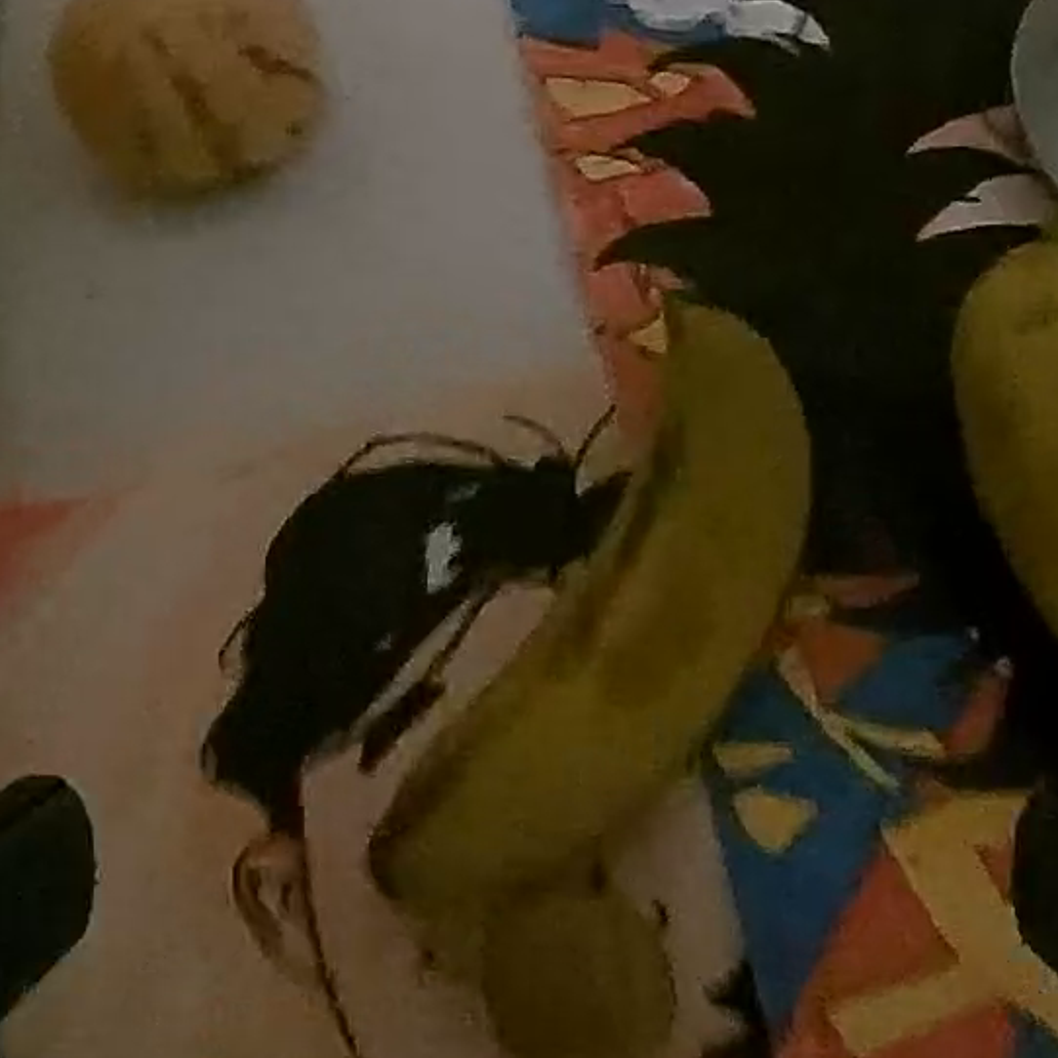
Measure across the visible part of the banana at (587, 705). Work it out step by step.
Physical size ≈ 9.6 cm
Edges: (472, 910), (780, 364)
Size in the image = √((780 - 472)² + (910 - 364)²) = 627 px
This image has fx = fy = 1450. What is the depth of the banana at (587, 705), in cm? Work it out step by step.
Distance = focal length × physical size / size in the image = 1450 × 9.6 / 627 = 22.2 cm
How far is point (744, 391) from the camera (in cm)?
22.4
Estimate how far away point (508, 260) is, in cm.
26.8
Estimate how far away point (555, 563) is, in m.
0.242
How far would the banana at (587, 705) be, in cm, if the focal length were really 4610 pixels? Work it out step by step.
Distance = focal length × physical size / size in the image = 4610 × 9.6 / 627 = 70.6 cm
